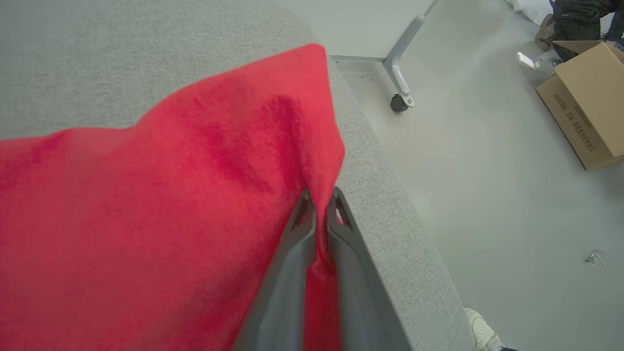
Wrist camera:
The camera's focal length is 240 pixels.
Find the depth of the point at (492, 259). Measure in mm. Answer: 714mm
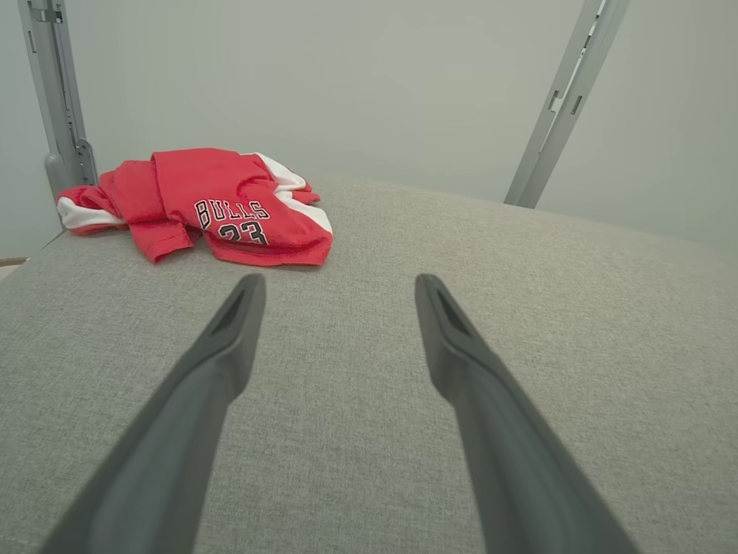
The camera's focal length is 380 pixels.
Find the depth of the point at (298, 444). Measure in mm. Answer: 205mm
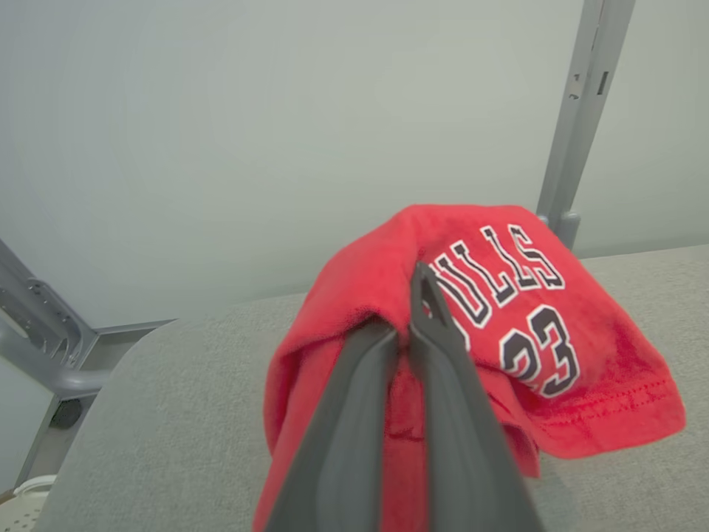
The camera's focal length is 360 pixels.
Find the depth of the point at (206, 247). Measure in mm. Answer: 692mm
